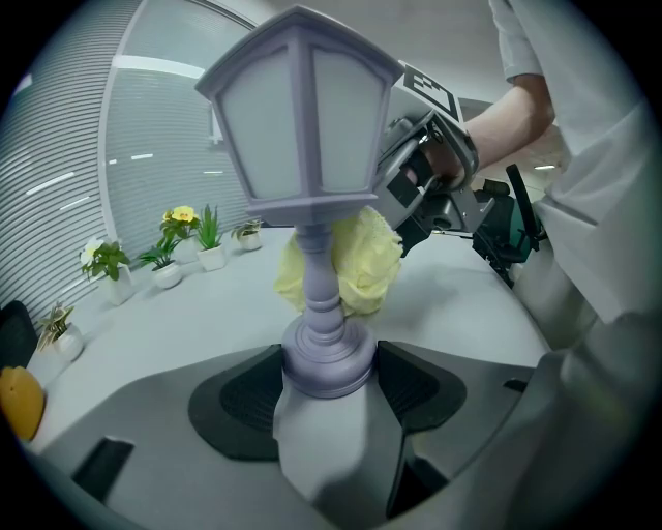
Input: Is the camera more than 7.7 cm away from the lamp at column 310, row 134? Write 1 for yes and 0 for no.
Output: 0
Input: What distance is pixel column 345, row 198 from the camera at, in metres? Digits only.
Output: 0.050
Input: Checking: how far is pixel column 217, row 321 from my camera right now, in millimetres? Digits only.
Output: 151
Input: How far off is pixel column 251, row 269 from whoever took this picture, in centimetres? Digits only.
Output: 27.6
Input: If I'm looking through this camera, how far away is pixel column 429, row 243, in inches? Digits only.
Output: 13.2
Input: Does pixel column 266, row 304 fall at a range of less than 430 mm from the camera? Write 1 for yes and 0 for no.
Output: 1
